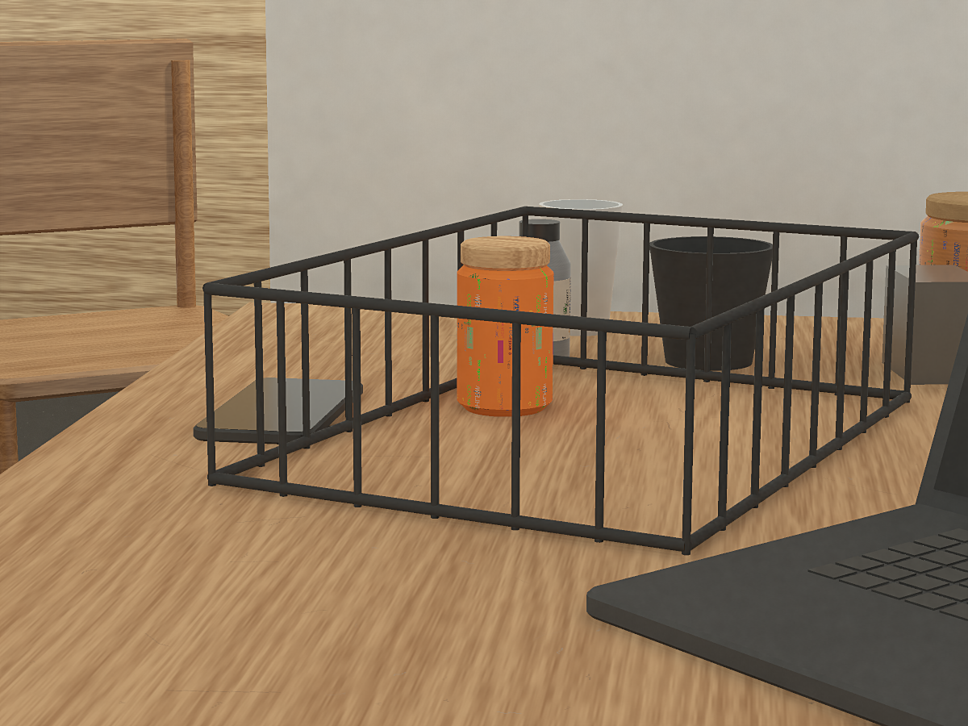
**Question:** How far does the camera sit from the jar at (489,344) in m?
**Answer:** 1.29

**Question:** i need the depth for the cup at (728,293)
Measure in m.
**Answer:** 1.43

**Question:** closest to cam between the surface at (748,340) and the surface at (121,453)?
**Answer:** surface at (121,453)

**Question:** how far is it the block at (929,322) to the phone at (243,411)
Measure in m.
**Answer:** 0.48

